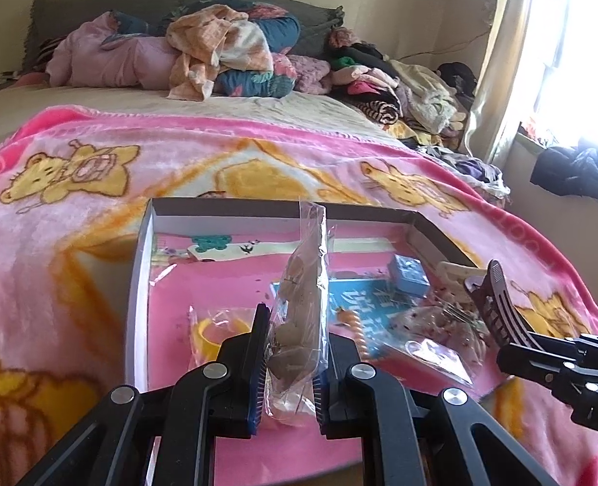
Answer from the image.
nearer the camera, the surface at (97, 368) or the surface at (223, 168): the surface at (97, 368)
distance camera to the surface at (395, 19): 1840mm
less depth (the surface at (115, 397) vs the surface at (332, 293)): the surface at (115, 397)
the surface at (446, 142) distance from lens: 1639mm
